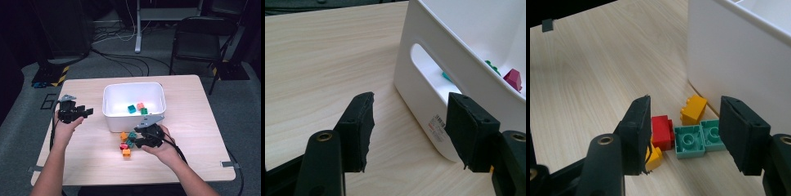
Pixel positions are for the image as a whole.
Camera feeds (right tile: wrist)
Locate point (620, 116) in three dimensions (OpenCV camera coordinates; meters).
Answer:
(-0.055, 0.025, 0.248)

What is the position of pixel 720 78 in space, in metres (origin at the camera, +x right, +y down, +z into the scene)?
(0.063, -0.020, 0.182)

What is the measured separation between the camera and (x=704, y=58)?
0.191m

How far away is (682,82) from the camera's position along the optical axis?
27.3cm

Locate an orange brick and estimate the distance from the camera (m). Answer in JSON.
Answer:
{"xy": [694, 109], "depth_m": 0.209}

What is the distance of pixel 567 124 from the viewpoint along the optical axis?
247mm

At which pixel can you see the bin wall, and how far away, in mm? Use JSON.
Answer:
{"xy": [761, 74], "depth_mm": 128}

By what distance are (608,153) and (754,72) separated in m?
0.122

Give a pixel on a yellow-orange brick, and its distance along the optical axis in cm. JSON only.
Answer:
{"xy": [655, 157], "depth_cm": 18.0}

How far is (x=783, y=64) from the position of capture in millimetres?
109

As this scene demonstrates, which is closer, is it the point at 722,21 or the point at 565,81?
the point at 722,21

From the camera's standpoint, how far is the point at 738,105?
84 millimetres

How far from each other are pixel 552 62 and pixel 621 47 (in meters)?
0.123

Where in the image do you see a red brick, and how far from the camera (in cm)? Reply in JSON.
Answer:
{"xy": [662, 131], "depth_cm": 19.6}

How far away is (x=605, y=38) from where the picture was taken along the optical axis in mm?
353

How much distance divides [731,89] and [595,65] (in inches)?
9.12

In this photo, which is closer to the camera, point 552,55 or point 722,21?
point 722,21

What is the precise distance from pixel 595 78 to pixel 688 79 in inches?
5.84

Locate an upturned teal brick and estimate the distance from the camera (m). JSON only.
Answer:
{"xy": [697, 141], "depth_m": 0.207}

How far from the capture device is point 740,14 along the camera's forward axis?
11.7 cm

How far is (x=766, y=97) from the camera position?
0.136 metres

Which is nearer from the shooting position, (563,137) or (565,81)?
(563,137)
